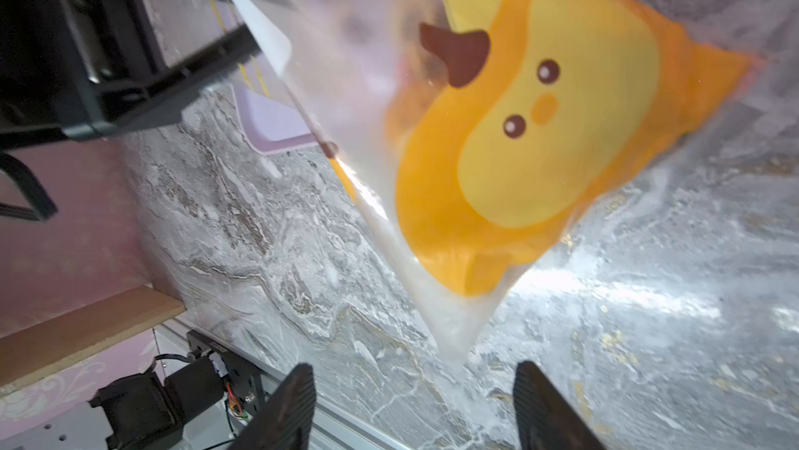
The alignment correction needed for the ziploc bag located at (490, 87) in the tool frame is 0.027m to the right and 0.066m up.
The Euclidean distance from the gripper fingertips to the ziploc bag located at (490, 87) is 0.090m.
